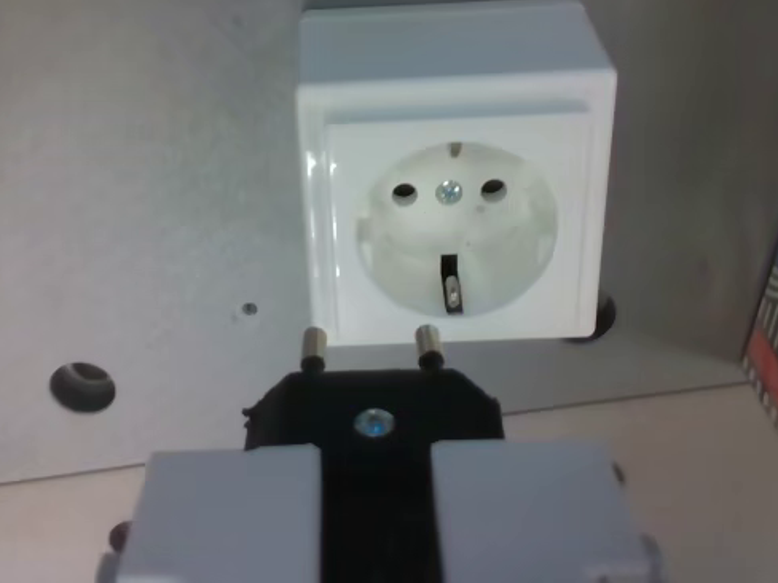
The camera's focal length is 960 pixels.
I'm curious how wide the white socket @ (456,120) is. -> 0.059 m
